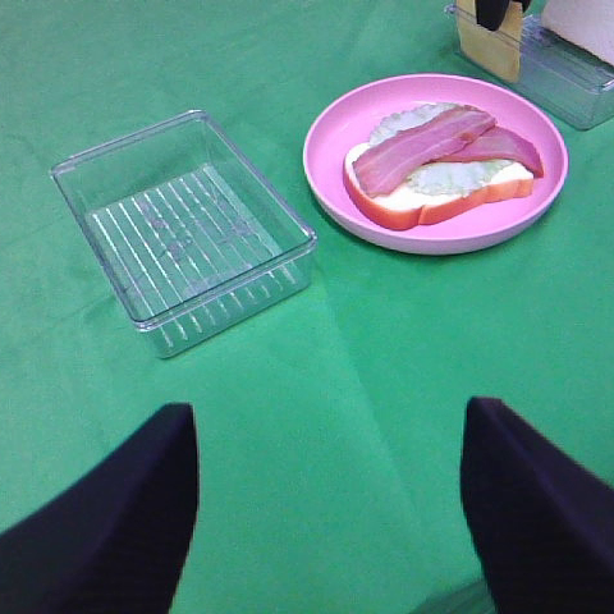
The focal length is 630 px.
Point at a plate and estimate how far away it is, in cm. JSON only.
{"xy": [347, 122], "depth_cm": 56.5}
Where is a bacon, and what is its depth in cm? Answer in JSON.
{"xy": [384, 165], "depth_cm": 50.5}
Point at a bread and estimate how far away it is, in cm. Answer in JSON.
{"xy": [605, 26], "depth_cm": 61.3}
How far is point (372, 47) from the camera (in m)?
0.678
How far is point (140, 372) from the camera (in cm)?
42.4
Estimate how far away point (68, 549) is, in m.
0.071
